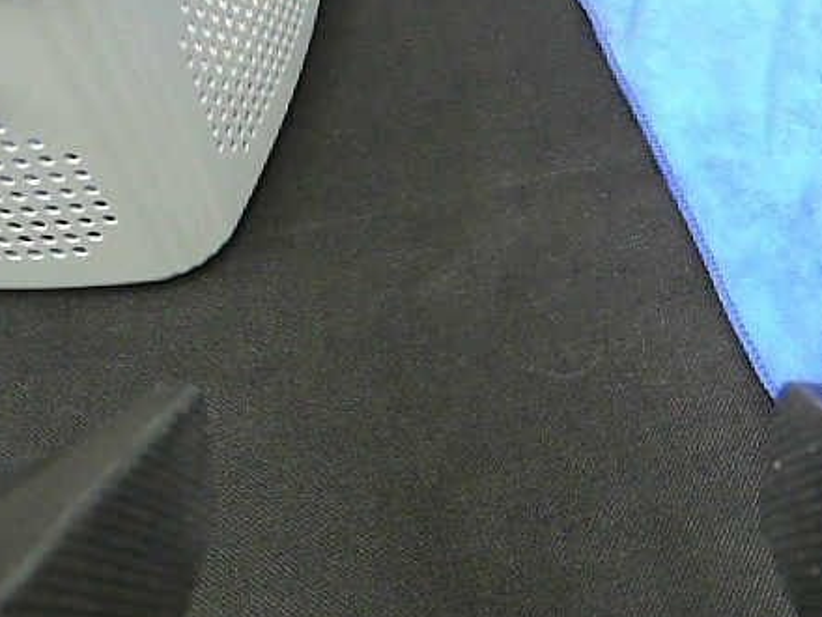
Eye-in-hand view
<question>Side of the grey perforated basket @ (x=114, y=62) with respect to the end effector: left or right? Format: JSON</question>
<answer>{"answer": "left"}</answer>
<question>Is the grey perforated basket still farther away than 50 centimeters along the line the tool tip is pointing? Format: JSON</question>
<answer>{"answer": false}</answer>
